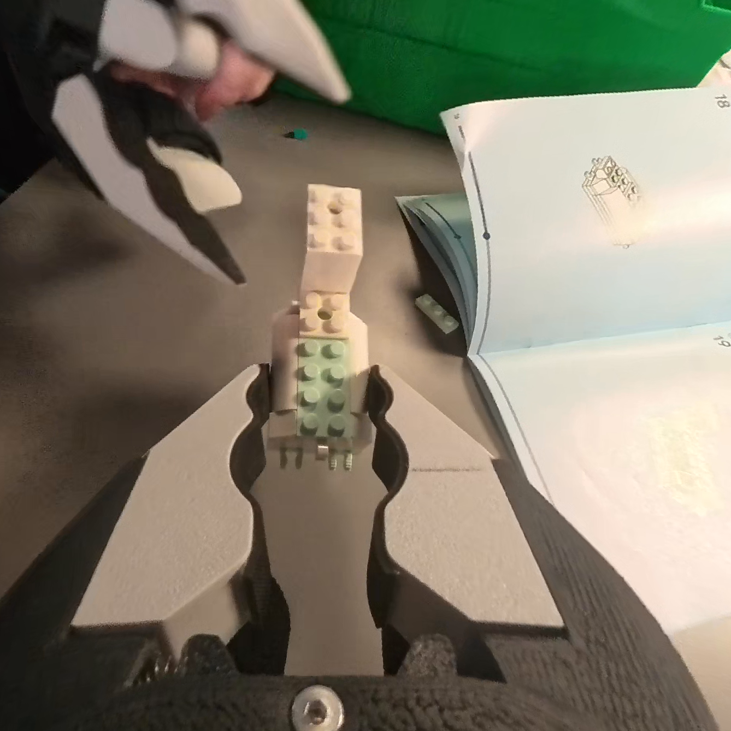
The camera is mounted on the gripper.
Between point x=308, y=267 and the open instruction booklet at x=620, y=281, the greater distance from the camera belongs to the open instruction booklet at x=620, y=281.
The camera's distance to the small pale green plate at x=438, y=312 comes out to twenty-three centimetres.
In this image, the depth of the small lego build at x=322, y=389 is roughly thirteen centimetres.
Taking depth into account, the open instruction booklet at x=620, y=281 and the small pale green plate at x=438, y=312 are eight centimetres apart.
